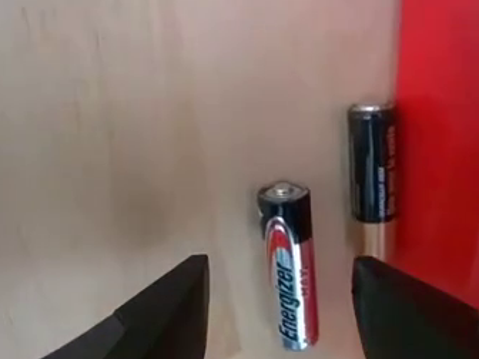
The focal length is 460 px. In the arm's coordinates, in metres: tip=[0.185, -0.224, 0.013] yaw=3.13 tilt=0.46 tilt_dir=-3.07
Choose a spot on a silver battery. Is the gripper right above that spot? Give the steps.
Silver battery: at (288, 285)
Spot straight below the gripper: (224, 227)
Error right in the image ≈ 0.013 m
Error up in the image ≈ -0.014 m
Image right, in the arm's axes = (cos(yaw), sin(yaw)) = (cos(3.13), sin(3.13)) = (-1.000, 0.012)
Image up, in the arm's axes = (-sin(yaw), cos(yaw)) = (-0.012, -1.000)
Move = error right · image right + error up · image up = 0.013 · (-1.000, 0.012) + (-0.014) · (-0.012, -1.000) = (-0.013, 0.014) m
New position = tip + move = (0.185, -0.224) + (-0.013, 0.014) = (0.172, -0.210) m
Distance to move = √((-0.013)² + 0.014²) = 0.019 m
Lined up (within 0.02 m)? 0.019 < 0.02, so yes
